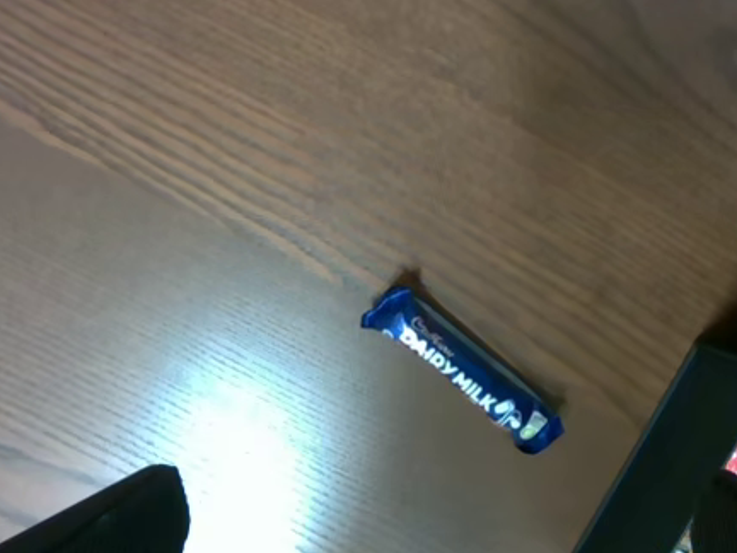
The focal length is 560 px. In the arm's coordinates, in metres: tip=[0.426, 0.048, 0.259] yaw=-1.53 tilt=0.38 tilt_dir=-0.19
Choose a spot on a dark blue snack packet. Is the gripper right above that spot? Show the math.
Dark blue snack packet: pixel (403, 316)
Going straight down, the gripper lands at: (397, 322)
Offset right in the image ≈ 0.003 m
Offset up in the image ≈ 0.004 m
Image right, in the arm's axes = (cos(yaw), sin(yaw)) = (cos(-1.53), sin(-1.53)) = (0.041, -0.999)
Image up, in the arm's axes = (-sin(yaw), cos(yaw)) = (0.999, 0.041)
Move = offset right * image right + offset up * image up = 0.003 * (0.041, -0.999) + 0.004 * (0.999, 0.041) = (0.004, -0.003) m
Target = tip + move = (0.426, 0.048) + (0.004, -0.003) = (0.430, 0.045) m
Length of the move = sqrt(0.004^2 + (-0.003)^2) = 0.005 m
Lined up (within 0.02 m)? 0.005 < 0.02, so yes
